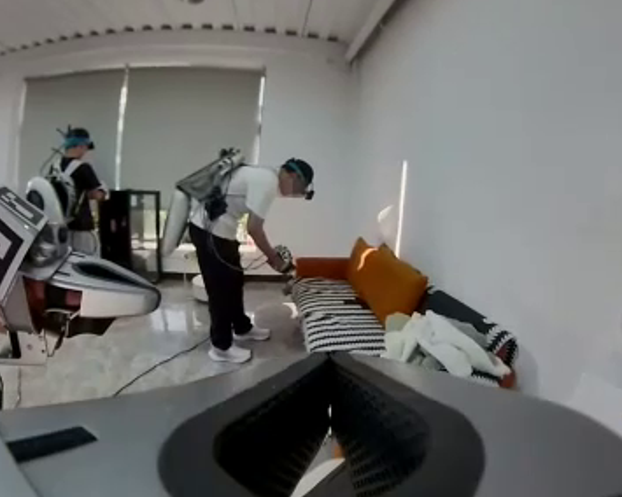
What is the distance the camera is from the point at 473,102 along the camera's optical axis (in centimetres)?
100.4

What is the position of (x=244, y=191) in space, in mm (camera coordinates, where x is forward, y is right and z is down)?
(1478, -386, -323)

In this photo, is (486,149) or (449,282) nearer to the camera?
(486,149)

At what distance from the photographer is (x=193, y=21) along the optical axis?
83.55 inches

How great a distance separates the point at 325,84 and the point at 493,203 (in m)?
2.507

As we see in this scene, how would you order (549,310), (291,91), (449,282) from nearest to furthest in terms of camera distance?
(549,310) < (449,282) < (291,91)

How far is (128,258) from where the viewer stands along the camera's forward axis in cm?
245.4

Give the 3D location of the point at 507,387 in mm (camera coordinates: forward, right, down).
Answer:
(780, 710, 534)

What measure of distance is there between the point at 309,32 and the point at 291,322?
301.3 centimetres

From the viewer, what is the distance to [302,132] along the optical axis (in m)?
2.775

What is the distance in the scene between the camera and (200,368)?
153.4 centimetres

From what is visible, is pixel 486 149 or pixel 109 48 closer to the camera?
pixel 486 149

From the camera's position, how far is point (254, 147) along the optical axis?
9.433 ft

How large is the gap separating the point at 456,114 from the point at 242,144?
2.359 meters

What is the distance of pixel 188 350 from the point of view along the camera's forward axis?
5.568 ft

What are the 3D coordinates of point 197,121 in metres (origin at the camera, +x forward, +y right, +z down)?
(2.718, -1.332, -1.434)

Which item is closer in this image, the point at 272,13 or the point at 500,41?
the point at 500,41

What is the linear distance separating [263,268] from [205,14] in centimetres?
288.0

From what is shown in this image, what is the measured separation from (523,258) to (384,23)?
7.871 ft

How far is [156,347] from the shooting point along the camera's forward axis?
1681 millimetres

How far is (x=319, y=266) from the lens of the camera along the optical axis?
223.8cm

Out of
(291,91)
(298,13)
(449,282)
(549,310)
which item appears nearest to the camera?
(549,310)

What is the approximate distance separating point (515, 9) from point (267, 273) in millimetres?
3132
